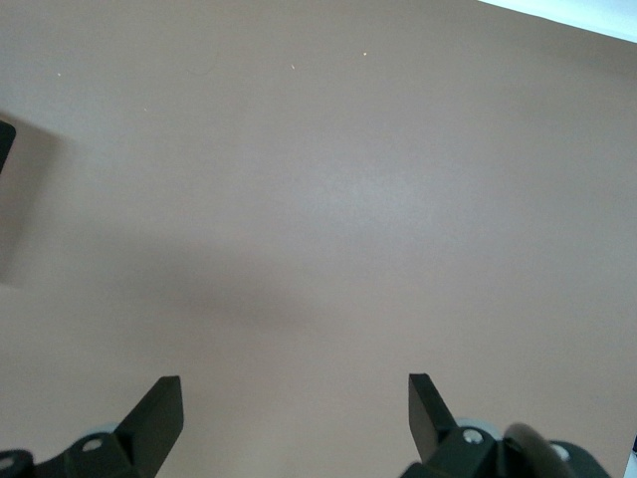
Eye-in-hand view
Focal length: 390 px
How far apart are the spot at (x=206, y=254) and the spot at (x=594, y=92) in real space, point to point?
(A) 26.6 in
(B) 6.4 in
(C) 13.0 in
A
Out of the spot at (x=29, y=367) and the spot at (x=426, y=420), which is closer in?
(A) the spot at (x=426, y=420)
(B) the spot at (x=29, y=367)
A
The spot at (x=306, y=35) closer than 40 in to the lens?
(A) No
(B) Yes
B
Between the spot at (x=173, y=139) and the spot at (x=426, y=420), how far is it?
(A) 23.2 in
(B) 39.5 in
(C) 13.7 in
A
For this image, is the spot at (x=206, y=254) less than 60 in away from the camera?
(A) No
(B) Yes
B
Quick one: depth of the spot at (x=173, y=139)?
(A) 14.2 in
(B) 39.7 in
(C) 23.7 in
C
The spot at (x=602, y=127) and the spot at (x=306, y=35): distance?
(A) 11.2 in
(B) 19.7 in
B
